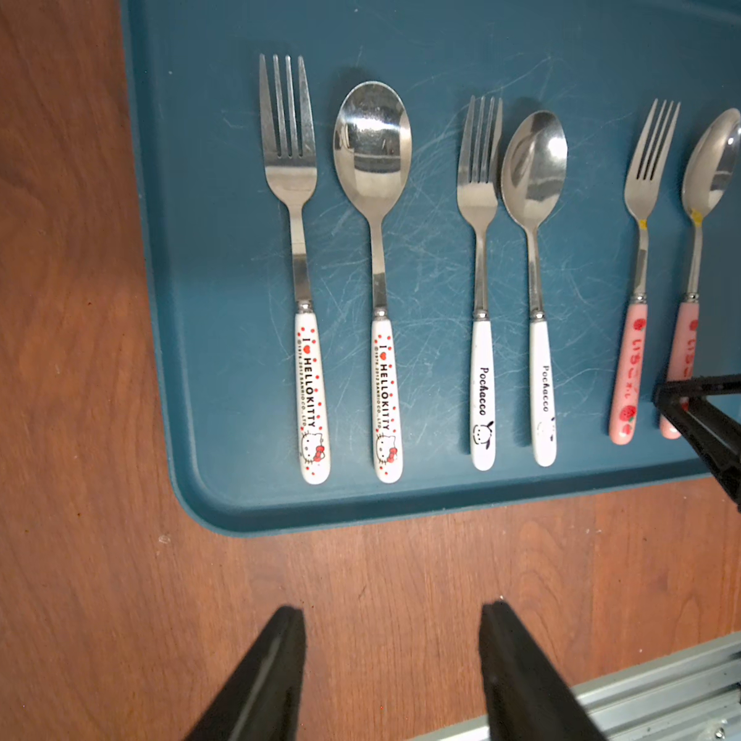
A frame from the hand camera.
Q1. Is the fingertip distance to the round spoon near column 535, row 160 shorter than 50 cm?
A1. Yep.

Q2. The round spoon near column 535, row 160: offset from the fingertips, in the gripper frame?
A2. 6.7 cm to the right; 8.3 cm up; 16.6 cm forward.

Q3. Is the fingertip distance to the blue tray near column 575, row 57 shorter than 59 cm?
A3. Yep.

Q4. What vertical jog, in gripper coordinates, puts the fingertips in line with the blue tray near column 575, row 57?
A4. 12.8 cm up.

